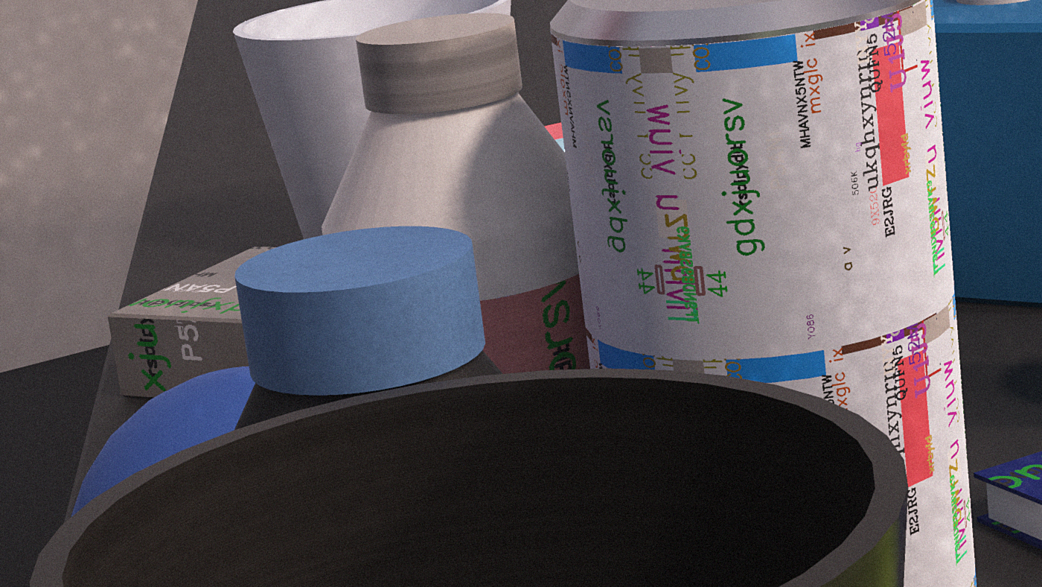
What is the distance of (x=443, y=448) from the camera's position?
0.263 metres

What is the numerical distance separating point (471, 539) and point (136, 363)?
380 mm

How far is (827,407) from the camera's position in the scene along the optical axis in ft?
0.789

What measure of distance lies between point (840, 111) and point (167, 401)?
0.124m

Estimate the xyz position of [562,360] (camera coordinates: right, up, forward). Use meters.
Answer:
(0.008, -0.012, 0.440)

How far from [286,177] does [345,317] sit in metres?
0.473

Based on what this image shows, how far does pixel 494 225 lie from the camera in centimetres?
43.0

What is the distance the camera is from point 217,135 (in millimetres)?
989

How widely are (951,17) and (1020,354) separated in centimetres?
9.4

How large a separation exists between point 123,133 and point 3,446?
0.504 metres

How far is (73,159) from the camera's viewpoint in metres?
2.983

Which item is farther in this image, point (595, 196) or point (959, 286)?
point (959, 286)

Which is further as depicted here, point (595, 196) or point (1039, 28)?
point (1039, 28)

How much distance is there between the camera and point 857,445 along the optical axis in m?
0.230

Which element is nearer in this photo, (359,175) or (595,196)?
(595,196)

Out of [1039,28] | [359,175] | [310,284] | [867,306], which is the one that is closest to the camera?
[310,284]

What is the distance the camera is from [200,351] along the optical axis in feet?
2.032

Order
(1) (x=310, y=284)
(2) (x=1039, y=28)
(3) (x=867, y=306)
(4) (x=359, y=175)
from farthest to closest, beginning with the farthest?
(2) (x=1039, y=28), (4) (x=359, y=175), (3) (x=867, y=306), (1) (x=310, y=284)

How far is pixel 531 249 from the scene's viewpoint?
432mm

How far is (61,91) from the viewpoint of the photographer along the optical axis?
2.960m

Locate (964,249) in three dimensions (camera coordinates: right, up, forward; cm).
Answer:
(11.7, 1.2, 62.2)

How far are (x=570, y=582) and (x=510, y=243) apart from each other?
0.560ft

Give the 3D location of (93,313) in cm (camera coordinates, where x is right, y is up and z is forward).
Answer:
(-54.8, -2.6, 303.2)
